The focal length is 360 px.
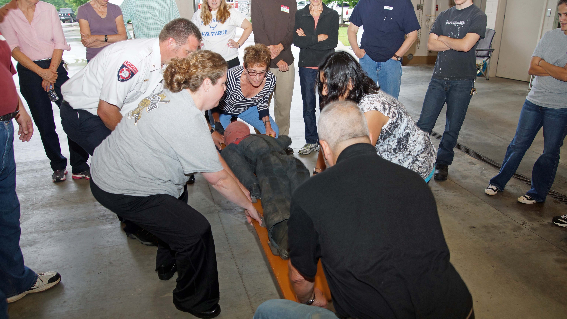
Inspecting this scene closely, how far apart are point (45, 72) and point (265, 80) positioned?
2.07 meters

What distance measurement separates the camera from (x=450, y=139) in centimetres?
350

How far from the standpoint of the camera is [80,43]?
14117 millimetres

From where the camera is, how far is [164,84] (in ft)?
5.97

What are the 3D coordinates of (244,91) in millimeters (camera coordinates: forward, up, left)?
(3234, 622, 358)

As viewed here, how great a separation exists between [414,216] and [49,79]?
3.62 m

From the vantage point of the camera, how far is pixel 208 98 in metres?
1.77

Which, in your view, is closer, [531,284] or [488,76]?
[531,284]

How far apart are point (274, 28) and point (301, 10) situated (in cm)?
38

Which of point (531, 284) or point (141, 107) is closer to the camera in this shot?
point (141, 107)

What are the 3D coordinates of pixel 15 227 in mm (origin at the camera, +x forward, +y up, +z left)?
(2084, -395, 1567)

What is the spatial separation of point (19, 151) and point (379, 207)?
16.4ft

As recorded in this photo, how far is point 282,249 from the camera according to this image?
1.80m

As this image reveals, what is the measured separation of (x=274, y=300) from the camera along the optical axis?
4.39 ft

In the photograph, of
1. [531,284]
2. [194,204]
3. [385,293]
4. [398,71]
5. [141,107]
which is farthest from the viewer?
[398,71]

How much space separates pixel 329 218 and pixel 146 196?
1.12 metres

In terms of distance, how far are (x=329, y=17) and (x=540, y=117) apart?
7.60 feet

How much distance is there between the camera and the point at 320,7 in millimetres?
4055

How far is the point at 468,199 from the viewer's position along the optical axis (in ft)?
10.4

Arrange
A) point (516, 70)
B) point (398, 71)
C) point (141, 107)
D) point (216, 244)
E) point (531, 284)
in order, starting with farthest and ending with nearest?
point (516, 70)
point (398, 71)
point (216, 244)
point (531, 284)
point (141, 107)

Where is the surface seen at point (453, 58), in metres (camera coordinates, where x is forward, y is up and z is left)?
(3.26, 0.93, -1.56)

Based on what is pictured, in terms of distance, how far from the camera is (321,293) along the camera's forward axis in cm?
165

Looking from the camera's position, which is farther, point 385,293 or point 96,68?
point 96,68
